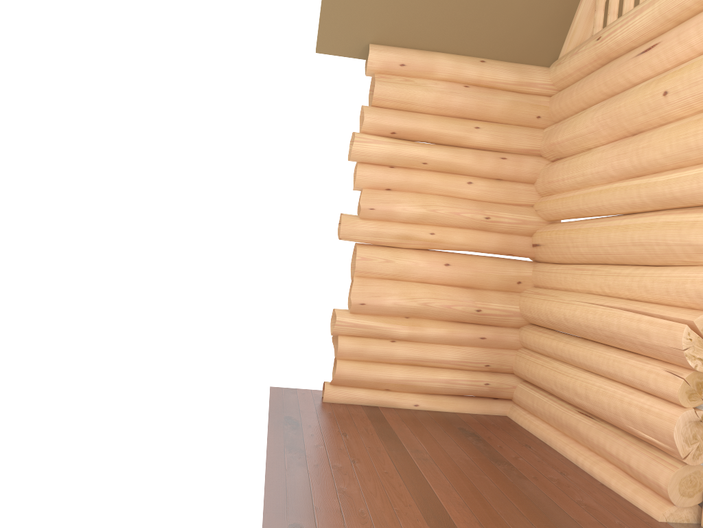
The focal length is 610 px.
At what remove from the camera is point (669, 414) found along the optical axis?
4.65 meters

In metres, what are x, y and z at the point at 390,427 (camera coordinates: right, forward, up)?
(0.42, 6.54, -1.76)

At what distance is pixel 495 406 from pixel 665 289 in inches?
125

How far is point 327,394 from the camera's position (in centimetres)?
742

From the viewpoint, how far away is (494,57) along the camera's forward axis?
24.7 feet

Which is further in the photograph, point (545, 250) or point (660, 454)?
point (545, 250)

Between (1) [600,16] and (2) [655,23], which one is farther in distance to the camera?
(1) [600,16]

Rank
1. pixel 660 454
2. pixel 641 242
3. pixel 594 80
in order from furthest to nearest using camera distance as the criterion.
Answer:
pixel 594 80, pixel 641 242, pixel 660 454

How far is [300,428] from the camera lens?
243 inches

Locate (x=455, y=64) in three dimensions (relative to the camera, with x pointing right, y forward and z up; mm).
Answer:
(1264, 7401, 2416)

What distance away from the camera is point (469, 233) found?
7.60 meters

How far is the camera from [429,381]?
751 cm

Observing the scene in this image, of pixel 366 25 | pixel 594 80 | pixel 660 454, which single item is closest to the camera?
pixel 660 454

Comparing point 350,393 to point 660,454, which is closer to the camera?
point 660,454

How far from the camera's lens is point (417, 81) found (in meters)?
7.40

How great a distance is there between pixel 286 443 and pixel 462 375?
279cm

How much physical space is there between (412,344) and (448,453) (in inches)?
75.1

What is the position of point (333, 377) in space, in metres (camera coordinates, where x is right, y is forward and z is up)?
(-0.21, 7.36, -1.37)

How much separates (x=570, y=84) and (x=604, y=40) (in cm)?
100

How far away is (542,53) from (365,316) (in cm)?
390

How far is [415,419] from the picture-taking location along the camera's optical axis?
23.1 ft

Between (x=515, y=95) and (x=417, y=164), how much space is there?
151 centimetres

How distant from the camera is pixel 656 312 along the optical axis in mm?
5009
